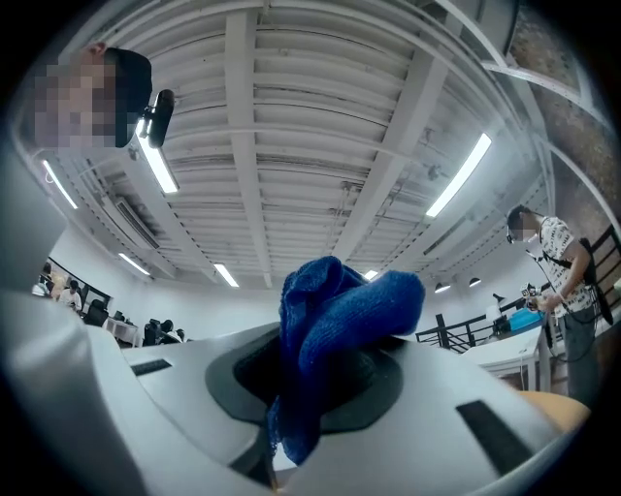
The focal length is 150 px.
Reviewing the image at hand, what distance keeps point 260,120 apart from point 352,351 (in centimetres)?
178.8

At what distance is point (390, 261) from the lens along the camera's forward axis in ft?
11.804

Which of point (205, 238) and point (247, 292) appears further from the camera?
point (247, 292)

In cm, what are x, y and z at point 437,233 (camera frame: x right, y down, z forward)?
(243.2, -23.9, 229.4)

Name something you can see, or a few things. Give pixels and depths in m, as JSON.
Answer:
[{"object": "cloth", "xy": [331, 334], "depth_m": 0.069}]

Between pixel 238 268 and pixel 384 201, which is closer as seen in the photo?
pixel 384 201

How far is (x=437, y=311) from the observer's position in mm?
3490

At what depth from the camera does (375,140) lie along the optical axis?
4.537ft

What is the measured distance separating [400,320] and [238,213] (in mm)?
2520

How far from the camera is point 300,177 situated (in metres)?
1.732

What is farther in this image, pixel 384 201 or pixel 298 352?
pixel 384 201

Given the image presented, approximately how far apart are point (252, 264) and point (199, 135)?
120.50 inches

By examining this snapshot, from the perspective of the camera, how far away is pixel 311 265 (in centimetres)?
8.9

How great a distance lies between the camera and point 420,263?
3530mm

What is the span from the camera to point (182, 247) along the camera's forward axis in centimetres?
250.5

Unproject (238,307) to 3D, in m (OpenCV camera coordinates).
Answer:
(-1.909, 1.631, 3.511)

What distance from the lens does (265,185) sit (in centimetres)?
178.9

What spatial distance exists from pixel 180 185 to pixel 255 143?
4.456 feet
